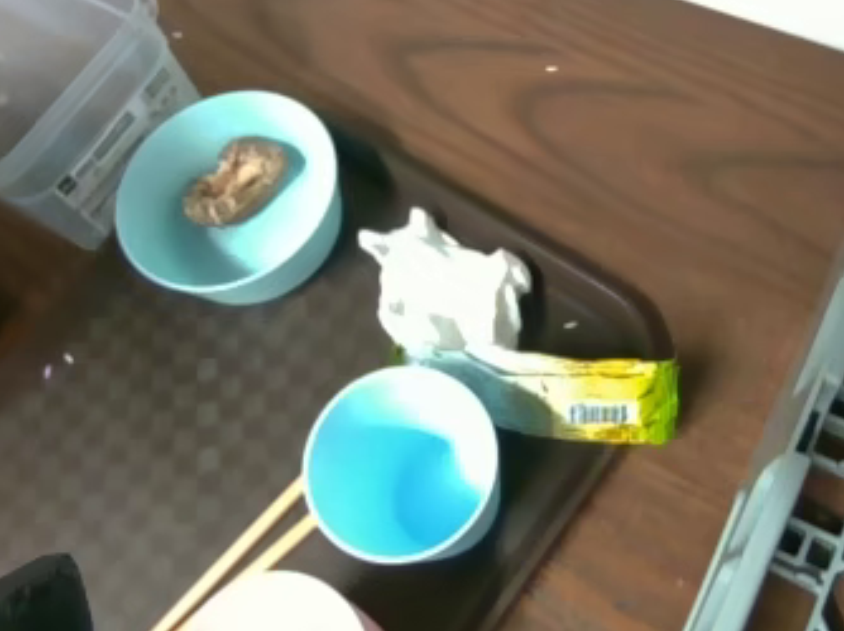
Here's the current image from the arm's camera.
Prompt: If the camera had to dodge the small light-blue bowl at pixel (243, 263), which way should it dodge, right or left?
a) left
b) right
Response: b

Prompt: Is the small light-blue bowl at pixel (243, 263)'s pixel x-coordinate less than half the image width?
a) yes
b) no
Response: a

